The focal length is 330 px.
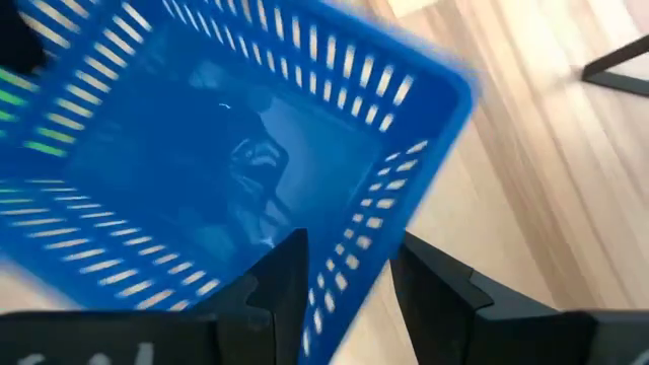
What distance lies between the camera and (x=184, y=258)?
0.193 m

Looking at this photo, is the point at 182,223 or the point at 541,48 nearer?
the point at 182,223

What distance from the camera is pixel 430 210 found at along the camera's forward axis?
0.236 meters

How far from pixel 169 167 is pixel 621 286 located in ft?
1.061

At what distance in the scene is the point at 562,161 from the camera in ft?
0.778

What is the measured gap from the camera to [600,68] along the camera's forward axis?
0.750 ft

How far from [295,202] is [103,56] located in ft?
0.466

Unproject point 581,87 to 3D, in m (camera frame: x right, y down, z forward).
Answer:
(0.191, -0.071, 0.239)

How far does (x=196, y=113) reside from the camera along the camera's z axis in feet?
0.683

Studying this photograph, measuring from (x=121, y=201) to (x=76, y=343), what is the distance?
0.195 meters

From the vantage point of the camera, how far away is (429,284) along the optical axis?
7.6 cm

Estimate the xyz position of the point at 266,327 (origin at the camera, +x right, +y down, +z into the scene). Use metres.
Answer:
(-0.009, 0.023, 0.053)

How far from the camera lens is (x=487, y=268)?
235 millimetres

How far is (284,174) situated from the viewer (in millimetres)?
207

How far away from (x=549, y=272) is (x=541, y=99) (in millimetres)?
125

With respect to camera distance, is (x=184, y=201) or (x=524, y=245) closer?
(x=184, y=201)

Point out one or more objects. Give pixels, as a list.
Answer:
- wall [350,284]

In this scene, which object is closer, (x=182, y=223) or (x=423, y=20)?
(x=182, y=223)
